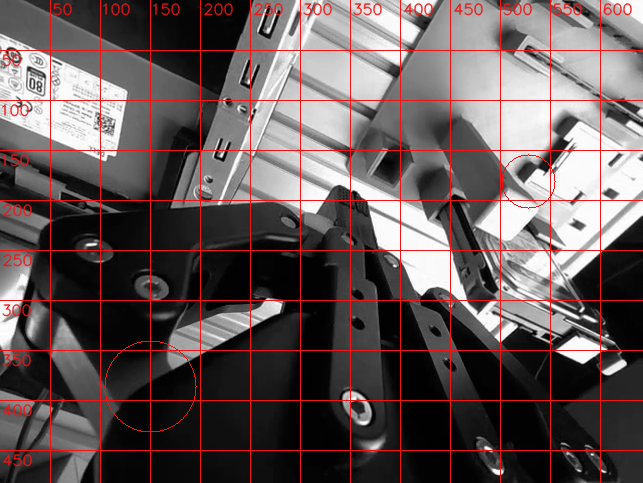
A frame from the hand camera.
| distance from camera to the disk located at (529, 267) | 29.4 cm |
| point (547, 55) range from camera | 28.5 cm |
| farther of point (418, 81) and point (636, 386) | Point (636, 386) |
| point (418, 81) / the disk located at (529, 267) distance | 17.1 cm |
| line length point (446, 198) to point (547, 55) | 12.5 cm |
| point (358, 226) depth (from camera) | 14.2 cm |
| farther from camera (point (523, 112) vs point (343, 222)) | Point (523, 112) |
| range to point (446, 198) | 33.7 cm |
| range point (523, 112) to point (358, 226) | 26.8 cm |
